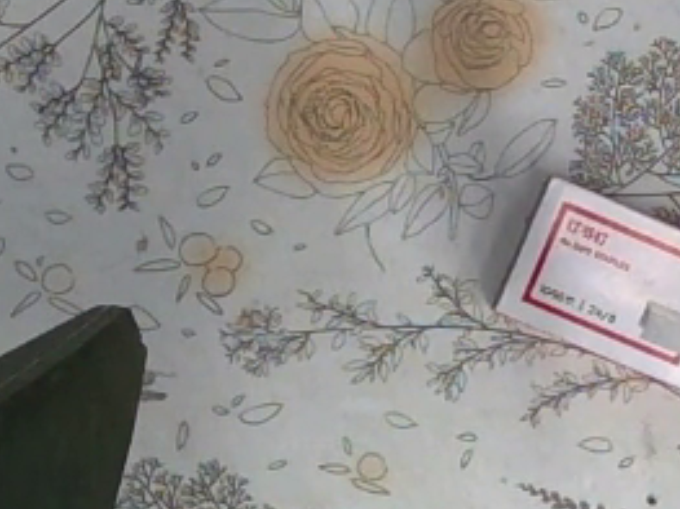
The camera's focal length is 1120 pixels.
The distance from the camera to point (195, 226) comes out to 295 mm.
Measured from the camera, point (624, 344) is 272 mm away.
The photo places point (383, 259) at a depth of 291 mm.
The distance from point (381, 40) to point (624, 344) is 100 mm.
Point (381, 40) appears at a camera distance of 288 mm.
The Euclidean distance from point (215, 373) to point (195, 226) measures 38 mm.
